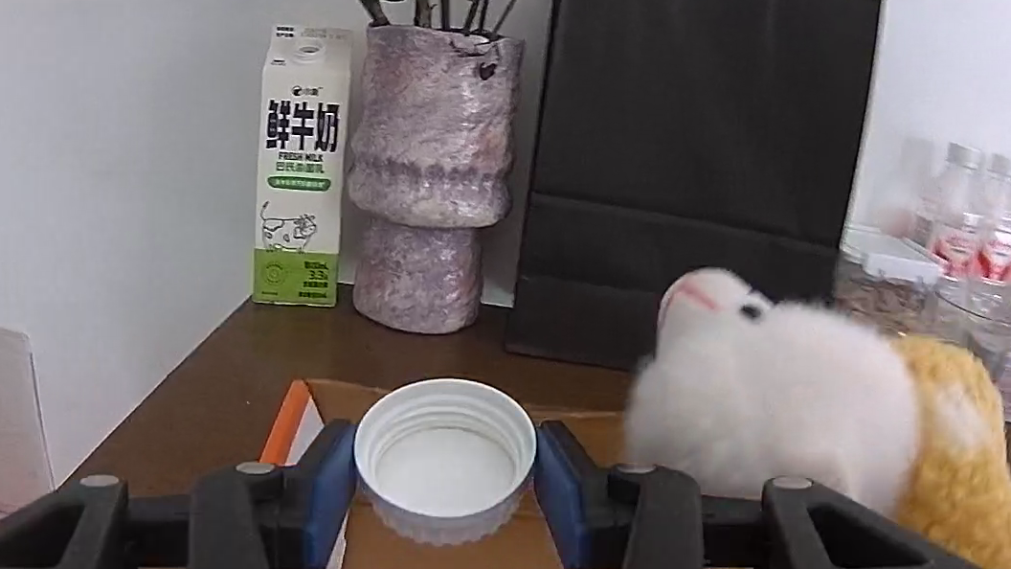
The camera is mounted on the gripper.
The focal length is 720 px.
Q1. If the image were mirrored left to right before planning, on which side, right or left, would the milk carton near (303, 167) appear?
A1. right

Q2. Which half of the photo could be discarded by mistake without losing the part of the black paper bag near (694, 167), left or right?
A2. left

